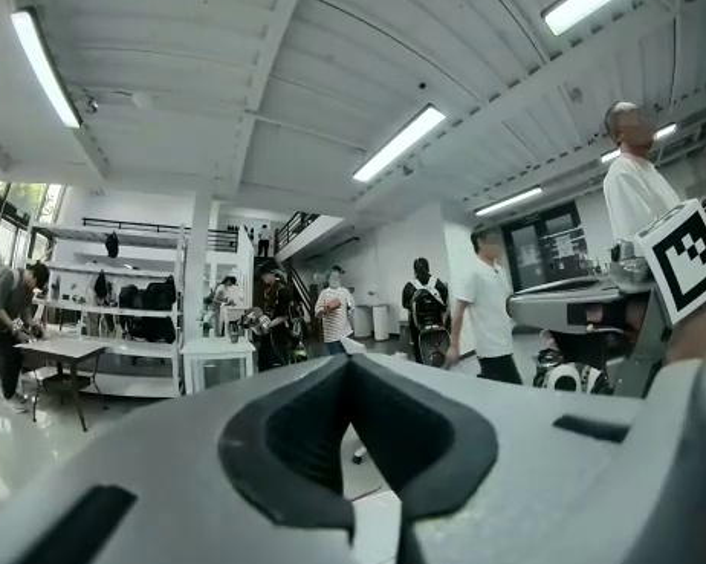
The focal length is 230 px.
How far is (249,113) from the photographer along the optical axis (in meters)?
1.55

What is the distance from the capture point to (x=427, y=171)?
10.323ft

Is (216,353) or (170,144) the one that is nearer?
(216,353)

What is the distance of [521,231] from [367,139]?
16.306 ft

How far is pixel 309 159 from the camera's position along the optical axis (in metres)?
2.65

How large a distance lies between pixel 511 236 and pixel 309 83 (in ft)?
19.44

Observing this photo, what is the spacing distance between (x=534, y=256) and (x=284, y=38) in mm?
6390

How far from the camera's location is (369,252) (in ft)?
17.75

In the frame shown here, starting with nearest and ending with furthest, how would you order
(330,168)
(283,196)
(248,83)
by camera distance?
(248,83), (330,168), (283,196)

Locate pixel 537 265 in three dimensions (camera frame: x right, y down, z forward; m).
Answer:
(4.511, -0.264, 4.851)

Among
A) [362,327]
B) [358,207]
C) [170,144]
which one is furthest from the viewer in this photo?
[362,327]

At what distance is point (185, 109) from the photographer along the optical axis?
1.52m

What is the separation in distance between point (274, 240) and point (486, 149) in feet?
16.84

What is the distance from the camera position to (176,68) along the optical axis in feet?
3.55

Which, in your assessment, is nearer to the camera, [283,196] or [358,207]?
[283,196]

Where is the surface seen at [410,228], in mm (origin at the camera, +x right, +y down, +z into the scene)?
(1145, -1043, 4420)

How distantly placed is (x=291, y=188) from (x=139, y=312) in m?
2.65

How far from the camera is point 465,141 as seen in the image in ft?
7.19

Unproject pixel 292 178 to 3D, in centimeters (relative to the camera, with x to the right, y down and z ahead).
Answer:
(-87.7, -149.1, 304.2)

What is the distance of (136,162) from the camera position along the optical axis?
209.3 centimetres

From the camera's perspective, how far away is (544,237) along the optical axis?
4.64 meters

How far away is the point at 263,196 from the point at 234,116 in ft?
4.73

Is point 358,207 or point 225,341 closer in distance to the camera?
point 225,341
